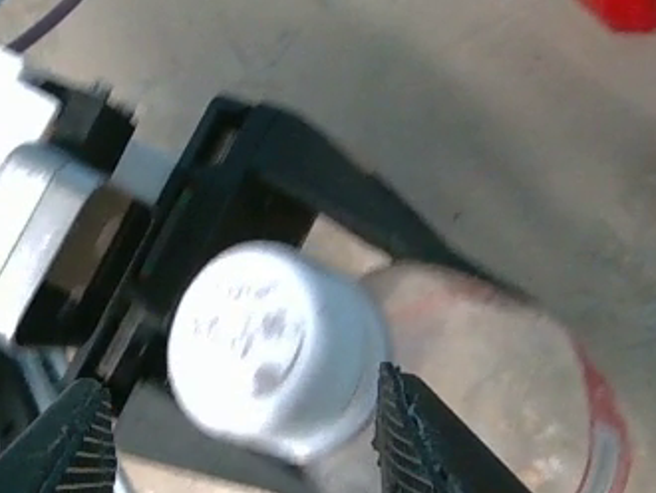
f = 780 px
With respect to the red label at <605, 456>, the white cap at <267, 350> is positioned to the left in the frame.
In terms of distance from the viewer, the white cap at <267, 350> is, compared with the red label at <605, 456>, closer.
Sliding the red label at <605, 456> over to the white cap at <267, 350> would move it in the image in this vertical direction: up.
